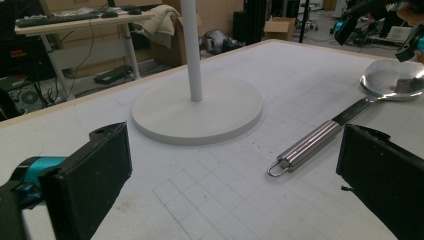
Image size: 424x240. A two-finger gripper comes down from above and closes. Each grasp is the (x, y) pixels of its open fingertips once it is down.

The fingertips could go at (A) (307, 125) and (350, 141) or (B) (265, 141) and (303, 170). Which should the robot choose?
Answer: A

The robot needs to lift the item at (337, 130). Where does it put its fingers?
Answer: [[318, 122], [349, 136]]

